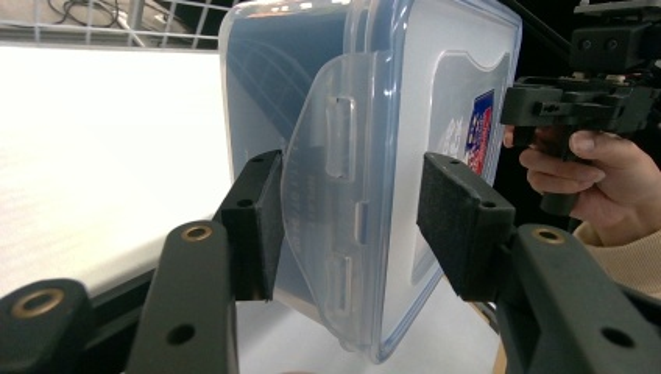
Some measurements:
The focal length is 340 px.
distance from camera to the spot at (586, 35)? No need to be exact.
0.27 m.

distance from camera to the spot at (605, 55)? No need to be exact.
0.26 m.

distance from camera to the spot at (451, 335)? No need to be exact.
0.49 m.

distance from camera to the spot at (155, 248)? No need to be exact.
0.34 m.

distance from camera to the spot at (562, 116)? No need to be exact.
0.22 m.

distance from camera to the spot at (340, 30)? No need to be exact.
0.10 m.

